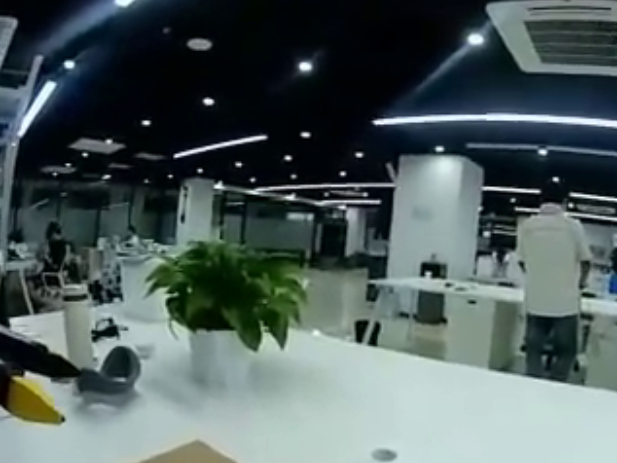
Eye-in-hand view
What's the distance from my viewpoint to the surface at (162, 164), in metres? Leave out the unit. 7.328
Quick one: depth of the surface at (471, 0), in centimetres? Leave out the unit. 221.0
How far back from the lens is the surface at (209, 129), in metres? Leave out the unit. 5.690
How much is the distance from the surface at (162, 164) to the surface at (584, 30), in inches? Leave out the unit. 274.4
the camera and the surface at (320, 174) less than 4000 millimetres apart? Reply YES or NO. NO
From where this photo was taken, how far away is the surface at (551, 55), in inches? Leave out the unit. 86.3
